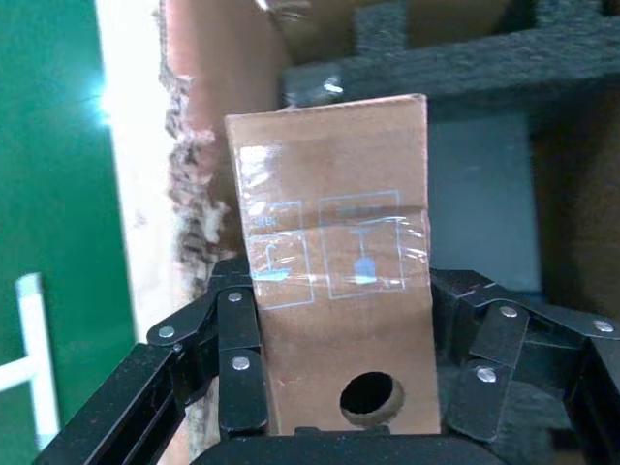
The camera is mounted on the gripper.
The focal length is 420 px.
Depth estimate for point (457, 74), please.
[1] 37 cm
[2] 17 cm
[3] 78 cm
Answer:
1
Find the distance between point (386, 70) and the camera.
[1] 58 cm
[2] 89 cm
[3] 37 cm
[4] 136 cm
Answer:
3
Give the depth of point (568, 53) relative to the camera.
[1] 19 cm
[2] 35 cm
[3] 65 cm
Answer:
2
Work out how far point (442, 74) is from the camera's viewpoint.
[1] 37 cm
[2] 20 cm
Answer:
1
